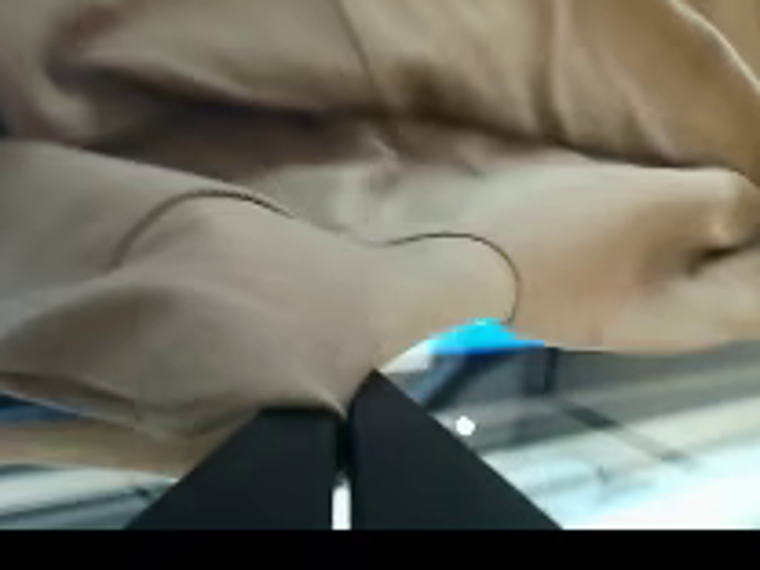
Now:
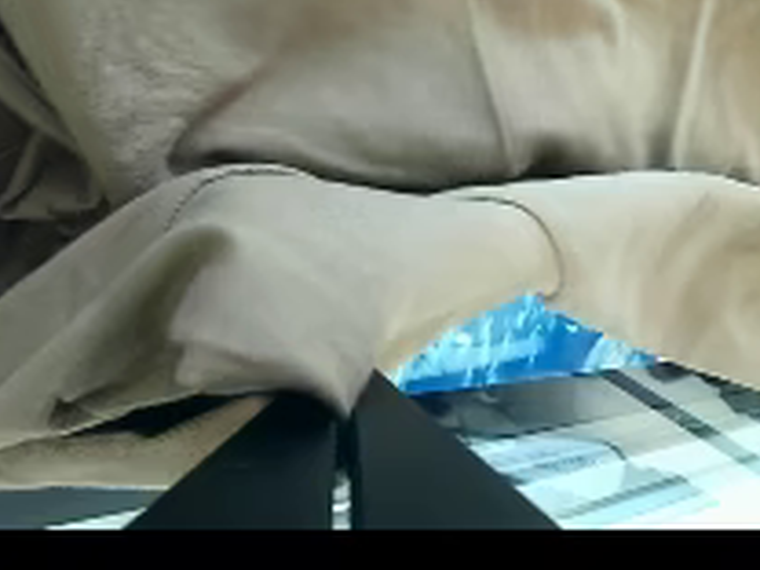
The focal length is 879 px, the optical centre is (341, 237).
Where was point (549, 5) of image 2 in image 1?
out of view
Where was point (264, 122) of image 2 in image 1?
[146, 52]
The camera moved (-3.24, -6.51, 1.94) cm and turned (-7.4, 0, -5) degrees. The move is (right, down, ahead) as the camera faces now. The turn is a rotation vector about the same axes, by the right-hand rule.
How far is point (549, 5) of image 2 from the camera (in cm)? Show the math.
Match in image 1: out of view, so can't triangulate
Estimated depth ≈ 29.6 cm
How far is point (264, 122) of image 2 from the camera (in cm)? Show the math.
Match in image 1: (146, 52)
Lens distortion: small
With the camera's turn undone = (146, 52) rotated by (7.4, 0, 5) degrees = (161, -88)
Parallax in y = -88 - 122 = -210 px
Pixels from centre = -88 - 237 = -325 px
Depth = (focal length * move down - pixels from centre * move ahead) / parallax = (879 * (-6.51) - (-325) * 1.94) / (-210) = (-5722.29 - (-630.5)) / (-210) = -5091.79 / (-210) = 24.2 cm
